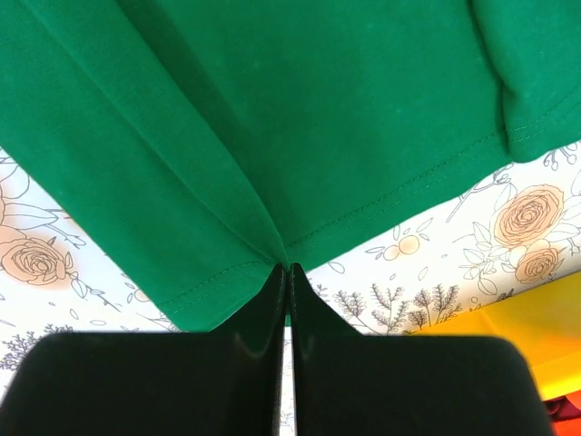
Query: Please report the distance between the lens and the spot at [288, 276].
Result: 126 mm
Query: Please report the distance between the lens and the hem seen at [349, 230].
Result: 168 mm
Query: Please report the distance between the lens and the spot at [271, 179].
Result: 151 mm
